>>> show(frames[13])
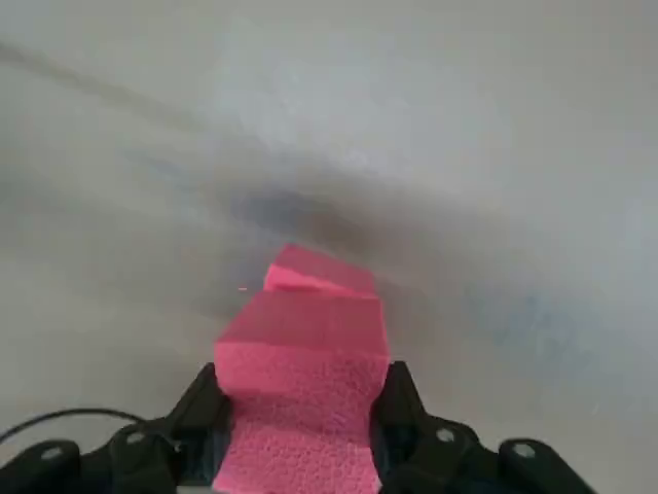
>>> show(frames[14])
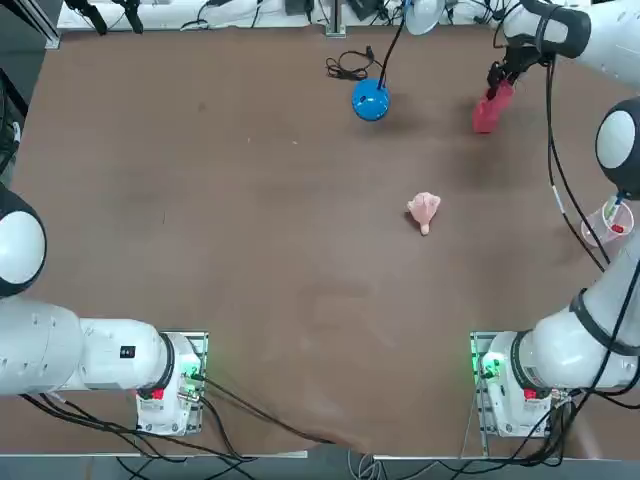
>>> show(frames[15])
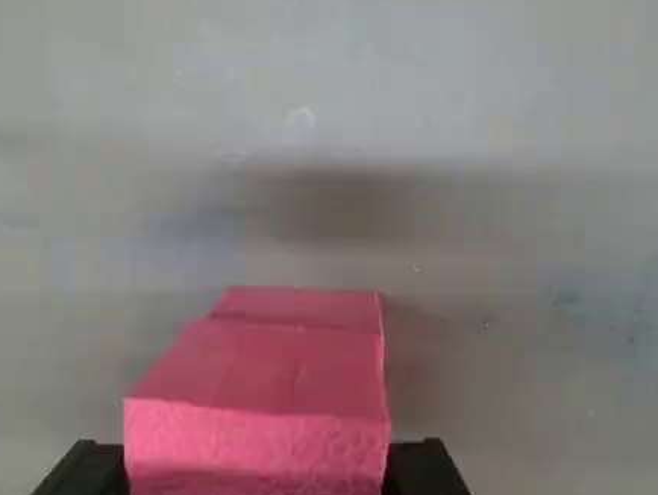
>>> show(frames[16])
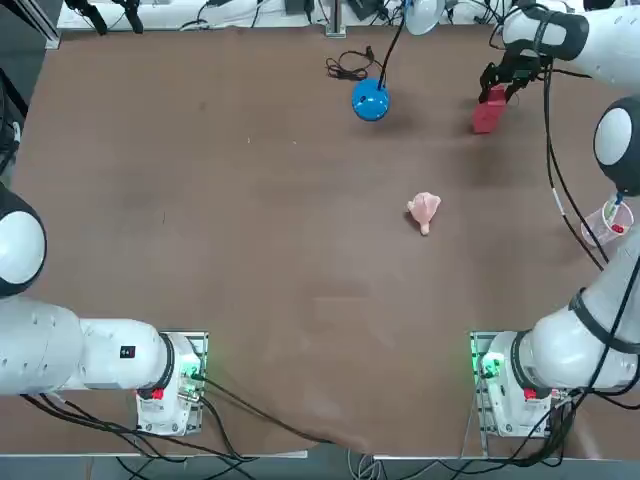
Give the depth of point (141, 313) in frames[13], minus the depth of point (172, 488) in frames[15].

16.1 centimetres

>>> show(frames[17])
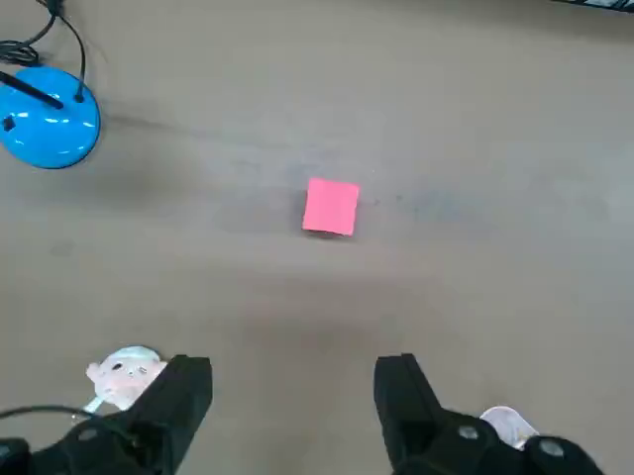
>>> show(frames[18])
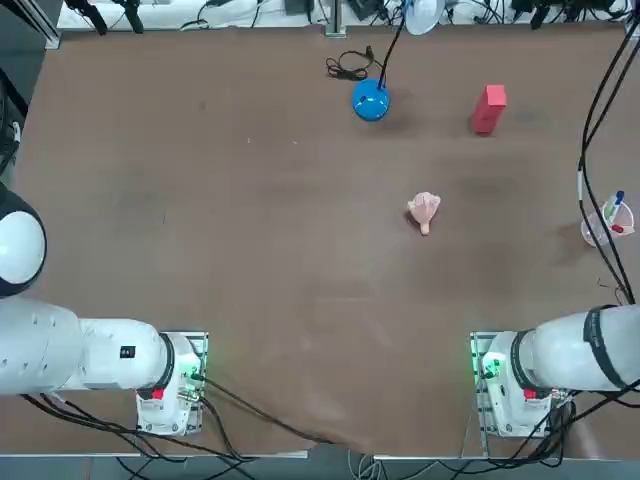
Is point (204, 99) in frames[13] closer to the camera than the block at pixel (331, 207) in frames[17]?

yes

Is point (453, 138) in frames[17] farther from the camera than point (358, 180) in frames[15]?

yes

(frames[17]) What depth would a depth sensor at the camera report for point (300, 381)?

59.5 centimetres

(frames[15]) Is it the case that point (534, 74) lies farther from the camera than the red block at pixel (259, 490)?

yes

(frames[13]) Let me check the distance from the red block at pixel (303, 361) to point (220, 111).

19.1 centimetres

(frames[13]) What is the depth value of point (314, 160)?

25.9 centimetres

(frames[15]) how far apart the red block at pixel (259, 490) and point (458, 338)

14.1 centimetres

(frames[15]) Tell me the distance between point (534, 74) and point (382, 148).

6.3 centimetres

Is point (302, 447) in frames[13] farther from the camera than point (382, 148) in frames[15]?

no

